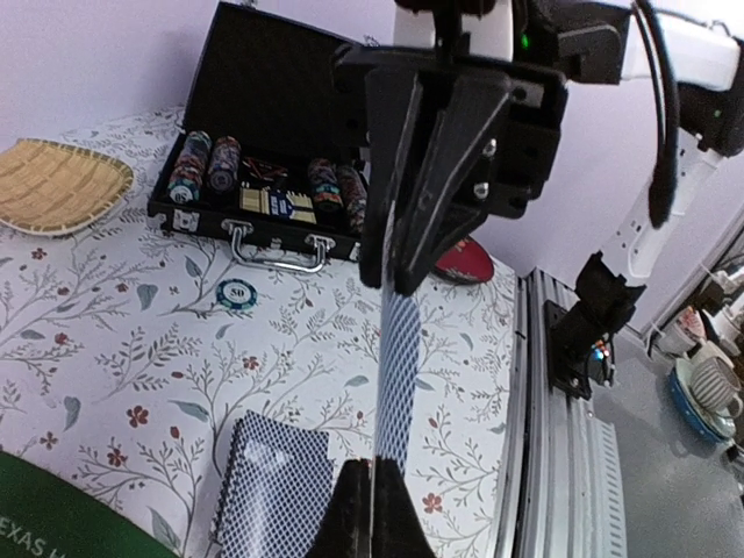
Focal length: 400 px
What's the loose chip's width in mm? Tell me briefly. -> Probably around 38 millimeters.
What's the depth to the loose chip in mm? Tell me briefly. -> Looks like 361 millimeters.
